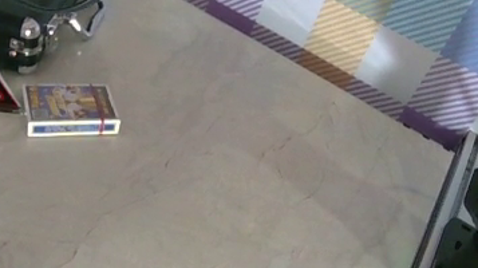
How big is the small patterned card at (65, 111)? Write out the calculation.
Physical size ≈ 8.6 cm
Edge pixels: (26, 111), (115, 111)
Size in the image = 115 − 26 = 89 px
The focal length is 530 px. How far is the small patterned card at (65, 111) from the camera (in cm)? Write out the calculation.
Depth = focal length × physical size / size in the image = 530 × 8.6 / 89 = 51.2 cm
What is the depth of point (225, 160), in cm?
54.8
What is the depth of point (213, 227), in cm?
47.6
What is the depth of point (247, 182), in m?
0.532
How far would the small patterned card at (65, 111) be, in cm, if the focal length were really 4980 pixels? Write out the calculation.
Depth = focal length × physical size / size in the image = 4980 × 8.6 / 89 = 481.2 cm
